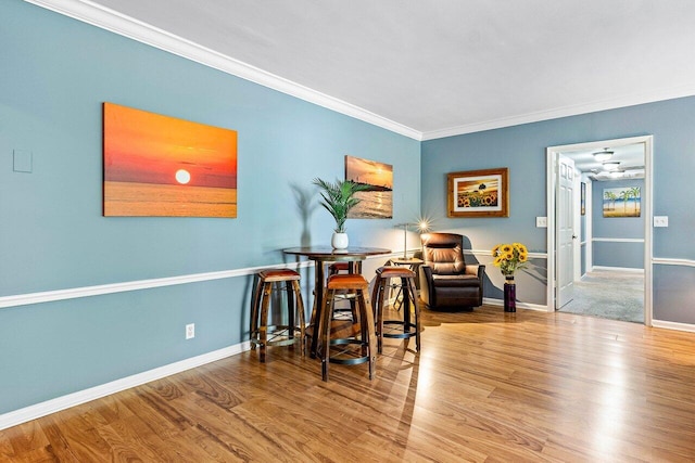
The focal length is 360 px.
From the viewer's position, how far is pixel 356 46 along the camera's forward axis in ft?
9.32

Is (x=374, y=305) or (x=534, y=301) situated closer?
(x=374, y=305)

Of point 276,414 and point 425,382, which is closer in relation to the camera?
point 276,414

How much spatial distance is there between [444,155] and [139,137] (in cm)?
421

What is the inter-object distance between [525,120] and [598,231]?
19.8 ft

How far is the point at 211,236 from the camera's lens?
2.99 meters

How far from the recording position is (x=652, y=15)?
245cm

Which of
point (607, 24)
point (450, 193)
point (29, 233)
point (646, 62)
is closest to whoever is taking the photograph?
point (29, 233)

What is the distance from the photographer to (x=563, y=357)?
3088mm

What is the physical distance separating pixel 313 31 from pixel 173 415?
270 centimetres

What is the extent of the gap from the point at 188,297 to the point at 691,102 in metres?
5.28

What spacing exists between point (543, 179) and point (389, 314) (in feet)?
8.75

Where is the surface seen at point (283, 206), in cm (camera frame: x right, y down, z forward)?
(-62, -25, 358)

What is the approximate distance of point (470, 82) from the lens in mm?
3621

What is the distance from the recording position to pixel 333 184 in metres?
4.15

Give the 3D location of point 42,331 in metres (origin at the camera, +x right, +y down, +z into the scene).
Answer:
(-1.82, 0.60, 2.18)

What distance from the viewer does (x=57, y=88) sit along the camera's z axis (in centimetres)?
221

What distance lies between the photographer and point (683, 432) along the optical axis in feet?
6.53

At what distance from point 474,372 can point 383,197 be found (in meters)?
2.70

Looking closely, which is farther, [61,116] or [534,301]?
[534,301]

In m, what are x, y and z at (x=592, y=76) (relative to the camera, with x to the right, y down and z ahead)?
(2.35, -1.49, 3.49)

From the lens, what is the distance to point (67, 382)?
2.26 meters

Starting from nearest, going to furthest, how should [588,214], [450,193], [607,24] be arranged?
[607,24] → [450,193] → [588,214]
